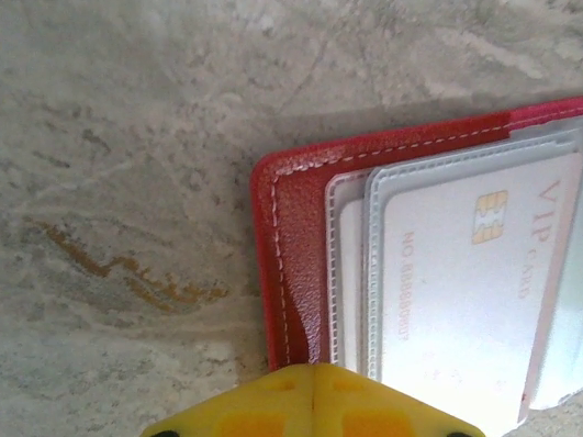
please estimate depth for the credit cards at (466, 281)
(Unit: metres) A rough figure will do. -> Around 0.10 metres.
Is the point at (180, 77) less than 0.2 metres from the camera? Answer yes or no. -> yes
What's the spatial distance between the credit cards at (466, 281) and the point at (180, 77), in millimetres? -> Just about 78 millimetres.
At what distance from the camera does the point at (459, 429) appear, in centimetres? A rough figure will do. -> Somewhere near 6 centimetres.
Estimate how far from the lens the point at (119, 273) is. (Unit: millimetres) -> Roughly 75 millimetres.
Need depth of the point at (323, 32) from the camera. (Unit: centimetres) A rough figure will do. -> Estimated at 7 centimetres.
